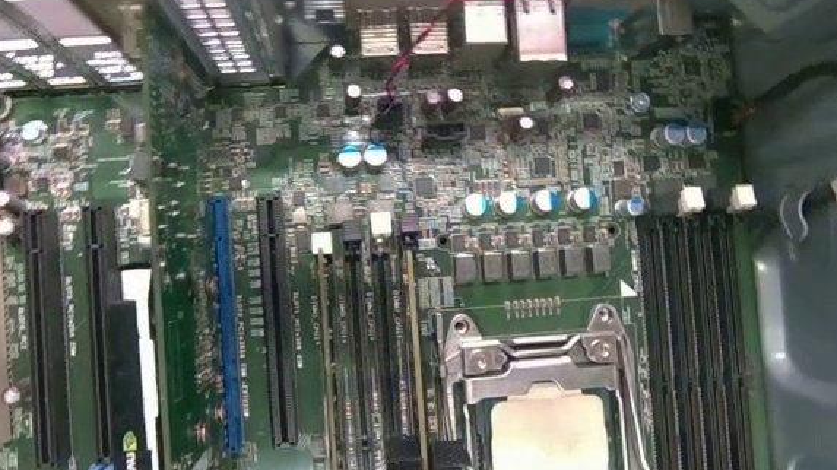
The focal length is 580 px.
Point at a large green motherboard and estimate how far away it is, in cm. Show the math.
Position in the image: (357, 308)
Edges: (5, 312), (750, 279)
Span in pixels = sqrt((750 - 5)^2 + (312 - 279)^2) = 746 px
True span: about 28.1 cm
Distance = focal length * true span / span in pixels = 580 * 28.1 / 746 = 21.8 cm
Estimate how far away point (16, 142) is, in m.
0.208
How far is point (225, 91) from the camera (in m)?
0.215
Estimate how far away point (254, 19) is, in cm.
16.5
